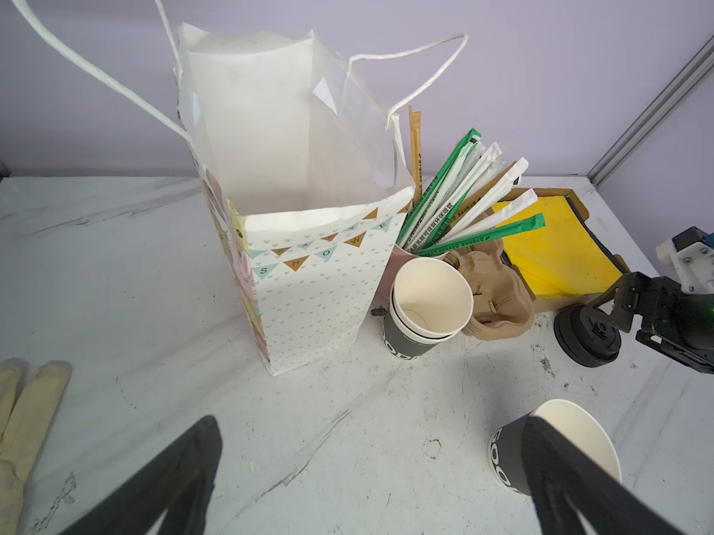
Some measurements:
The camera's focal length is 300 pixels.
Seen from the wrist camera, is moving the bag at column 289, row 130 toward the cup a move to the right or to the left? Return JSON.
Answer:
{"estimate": "right"}
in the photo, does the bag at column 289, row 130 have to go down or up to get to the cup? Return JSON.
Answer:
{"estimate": "down"}
